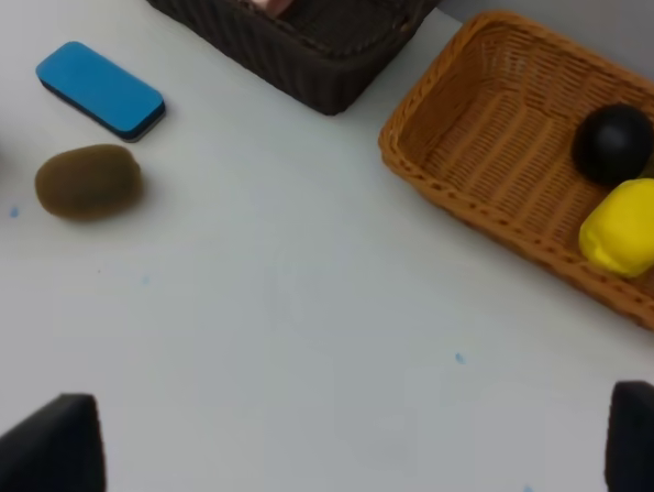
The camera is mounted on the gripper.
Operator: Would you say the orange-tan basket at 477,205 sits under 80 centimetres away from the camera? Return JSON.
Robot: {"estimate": true}
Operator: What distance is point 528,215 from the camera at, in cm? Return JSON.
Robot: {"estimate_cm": 53.5}
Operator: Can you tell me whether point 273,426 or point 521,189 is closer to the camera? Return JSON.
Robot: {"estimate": "point 273,426"}
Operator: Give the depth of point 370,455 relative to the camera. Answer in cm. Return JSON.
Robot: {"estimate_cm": 45.0}
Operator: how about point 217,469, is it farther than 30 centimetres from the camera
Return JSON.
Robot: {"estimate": true}
